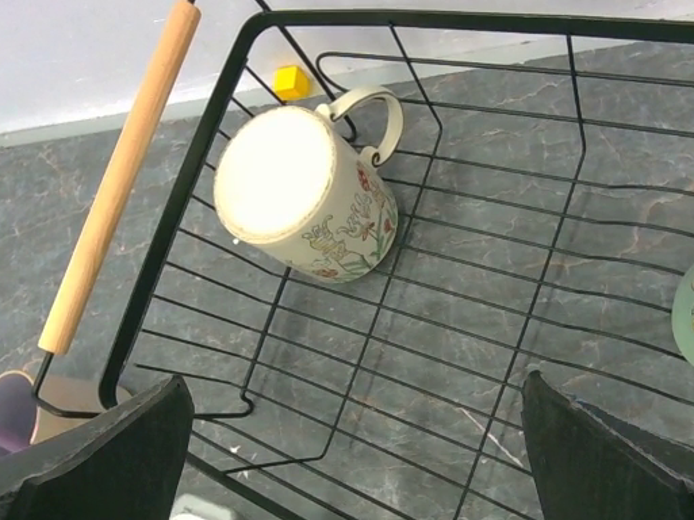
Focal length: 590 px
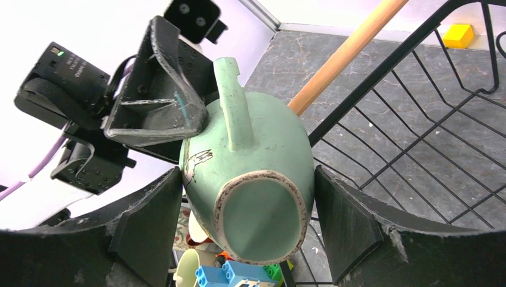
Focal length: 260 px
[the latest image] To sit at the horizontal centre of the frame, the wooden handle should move left.
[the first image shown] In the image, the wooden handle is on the left.
